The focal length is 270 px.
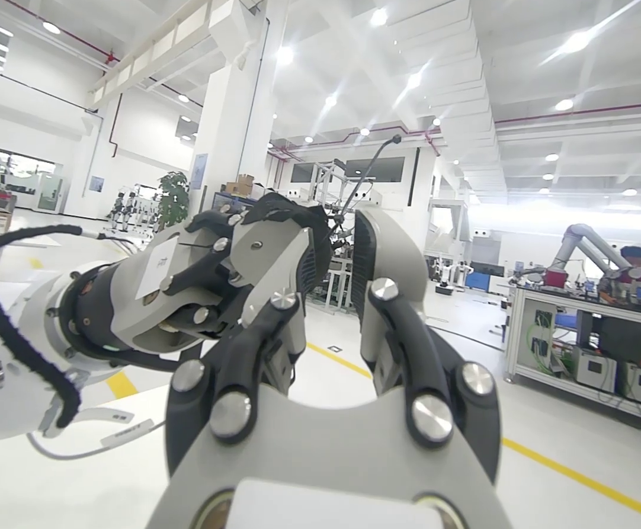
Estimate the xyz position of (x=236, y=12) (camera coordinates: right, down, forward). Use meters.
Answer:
(-1.444, -4.351, 4.051)

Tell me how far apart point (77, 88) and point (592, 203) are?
12614 millimetres

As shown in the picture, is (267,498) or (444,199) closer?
(267,498)

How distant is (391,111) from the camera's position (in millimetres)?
5646

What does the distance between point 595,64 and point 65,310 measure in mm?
6505

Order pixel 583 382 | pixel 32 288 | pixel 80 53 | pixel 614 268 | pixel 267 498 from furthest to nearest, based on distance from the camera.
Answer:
pixel 80 53
pixel 614 268
pixel 583 382
pixel 32 288
pixel 267 498

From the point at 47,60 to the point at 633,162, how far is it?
512.23 inches

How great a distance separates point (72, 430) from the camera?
1.519 feet

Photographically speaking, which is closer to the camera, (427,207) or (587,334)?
(587,334)

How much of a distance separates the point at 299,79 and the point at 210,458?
695.1 cm

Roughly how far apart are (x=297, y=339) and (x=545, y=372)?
11.047 feet

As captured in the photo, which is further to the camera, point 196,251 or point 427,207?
point 427,207

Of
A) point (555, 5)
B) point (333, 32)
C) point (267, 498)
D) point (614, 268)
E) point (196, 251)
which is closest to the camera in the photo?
point (267, 498)

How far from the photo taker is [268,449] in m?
0.058

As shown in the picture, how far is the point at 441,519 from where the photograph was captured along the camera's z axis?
1.89 inches

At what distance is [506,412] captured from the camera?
6.709ft

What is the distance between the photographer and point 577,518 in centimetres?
126.0

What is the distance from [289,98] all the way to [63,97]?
17.612ft

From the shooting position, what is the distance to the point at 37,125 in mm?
5922

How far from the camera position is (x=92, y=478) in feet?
1.304

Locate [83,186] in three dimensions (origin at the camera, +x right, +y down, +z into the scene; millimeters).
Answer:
(-5643, -1936, 6409)

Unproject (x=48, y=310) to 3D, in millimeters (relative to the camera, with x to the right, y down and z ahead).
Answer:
(-160, 25, 170)

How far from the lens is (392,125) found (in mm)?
6137
